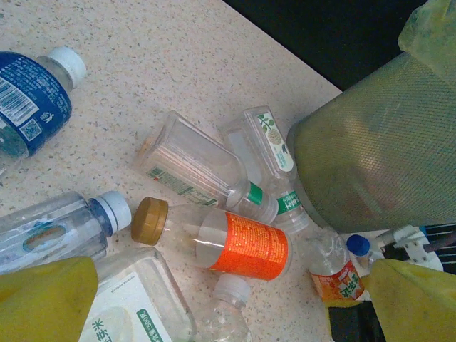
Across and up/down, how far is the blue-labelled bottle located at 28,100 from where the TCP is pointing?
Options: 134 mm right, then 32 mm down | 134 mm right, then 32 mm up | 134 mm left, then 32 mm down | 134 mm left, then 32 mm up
134 mm left, then 32 mm up
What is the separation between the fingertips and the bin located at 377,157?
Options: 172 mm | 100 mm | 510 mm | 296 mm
296 mm
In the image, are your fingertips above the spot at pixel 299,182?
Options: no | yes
no
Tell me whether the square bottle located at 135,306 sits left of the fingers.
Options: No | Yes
Yes
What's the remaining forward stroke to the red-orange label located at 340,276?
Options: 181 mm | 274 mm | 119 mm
181 mm
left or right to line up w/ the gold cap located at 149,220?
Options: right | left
left
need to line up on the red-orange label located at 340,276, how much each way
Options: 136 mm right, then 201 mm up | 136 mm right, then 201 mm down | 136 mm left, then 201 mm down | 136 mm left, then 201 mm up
136 mm right, then 201 mm down
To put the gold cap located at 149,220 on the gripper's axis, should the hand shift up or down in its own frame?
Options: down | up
down
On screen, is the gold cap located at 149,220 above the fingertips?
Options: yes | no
yes
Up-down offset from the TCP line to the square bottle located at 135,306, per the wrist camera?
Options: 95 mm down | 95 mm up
95 mm down
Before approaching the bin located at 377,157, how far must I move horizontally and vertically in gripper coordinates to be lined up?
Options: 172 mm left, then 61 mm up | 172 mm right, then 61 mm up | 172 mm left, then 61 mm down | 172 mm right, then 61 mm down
172 mm right, then 61 mm down
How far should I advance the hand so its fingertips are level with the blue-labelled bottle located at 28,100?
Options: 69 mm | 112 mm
112 mm
